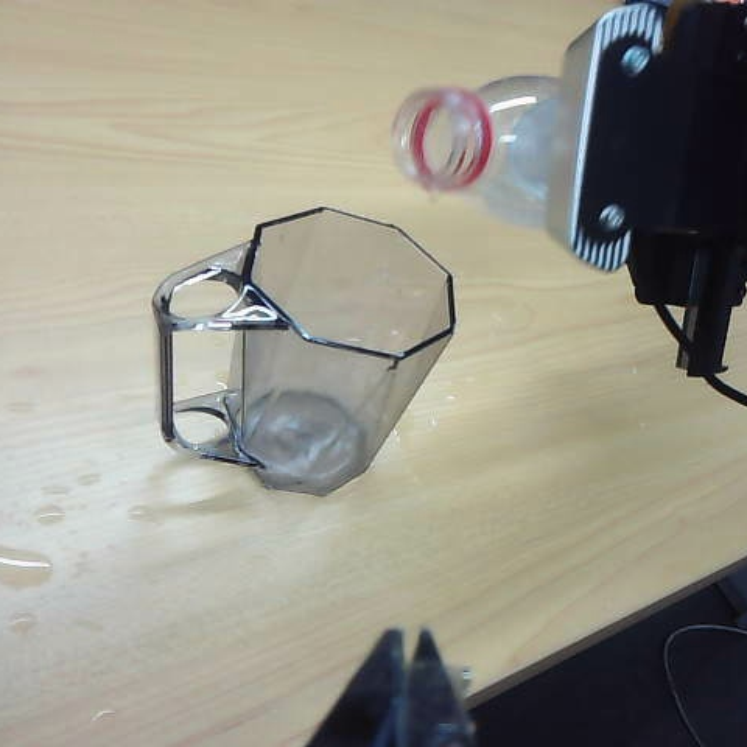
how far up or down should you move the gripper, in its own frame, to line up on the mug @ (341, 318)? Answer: Go 5.1 cm down.
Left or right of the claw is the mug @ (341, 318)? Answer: Left, that's it.
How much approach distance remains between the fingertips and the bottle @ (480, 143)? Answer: About 19.7 cm, forward only.
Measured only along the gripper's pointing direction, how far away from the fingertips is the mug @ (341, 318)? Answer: About 22.3 cm, forward only.
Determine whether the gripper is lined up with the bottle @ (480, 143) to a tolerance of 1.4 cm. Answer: No
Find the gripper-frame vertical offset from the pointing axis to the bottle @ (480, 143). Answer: The gripper should go 2.9 cm up.
